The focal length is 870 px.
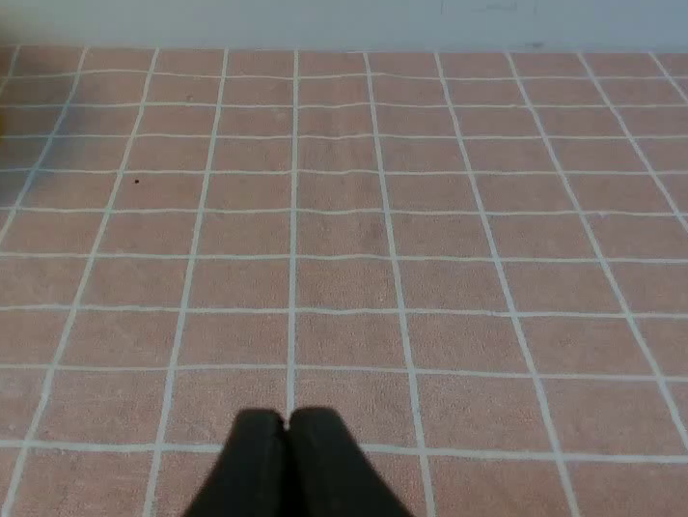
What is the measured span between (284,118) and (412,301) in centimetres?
17.5

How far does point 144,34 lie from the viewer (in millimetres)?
586

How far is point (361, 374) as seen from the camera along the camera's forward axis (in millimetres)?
343

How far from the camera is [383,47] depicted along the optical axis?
0.60 metres

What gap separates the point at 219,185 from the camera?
0.45 m

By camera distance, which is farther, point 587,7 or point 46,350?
point 587,7

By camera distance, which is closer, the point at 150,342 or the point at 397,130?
the point at 150,342

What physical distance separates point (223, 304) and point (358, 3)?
29.1 centimetres

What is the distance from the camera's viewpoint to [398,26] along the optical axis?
0.60 metres

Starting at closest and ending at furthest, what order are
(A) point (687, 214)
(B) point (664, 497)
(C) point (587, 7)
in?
(B) point (664, 497) → (A) point (687, 214) → (C) point (587, 7)

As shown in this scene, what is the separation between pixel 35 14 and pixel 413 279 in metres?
0.35

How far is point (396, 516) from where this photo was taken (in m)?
0.08

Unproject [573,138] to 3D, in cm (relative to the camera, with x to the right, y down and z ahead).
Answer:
(12.6, -6.7, 50.5)

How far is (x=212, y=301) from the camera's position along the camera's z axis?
37.3 cm

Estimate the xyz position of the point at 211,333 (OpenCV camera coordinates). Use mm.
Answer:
(-54, 31, 356)

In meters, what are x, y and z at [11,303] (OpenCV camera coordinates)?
(-0.142, 0.020, 0.362)

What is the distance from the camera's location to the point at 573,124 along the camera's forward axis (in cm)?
52.0

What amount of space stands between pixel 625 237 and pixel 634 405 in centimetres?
11.2

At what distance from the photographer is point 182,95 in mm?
529

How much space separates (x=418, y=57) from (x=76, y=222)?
27.1 cm

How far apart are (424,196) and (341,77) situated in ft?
0.46

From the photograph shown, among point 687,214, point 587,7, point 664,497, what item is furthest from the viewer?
point 587,7

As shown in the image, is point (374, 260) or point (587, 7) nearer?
point (374, 260)
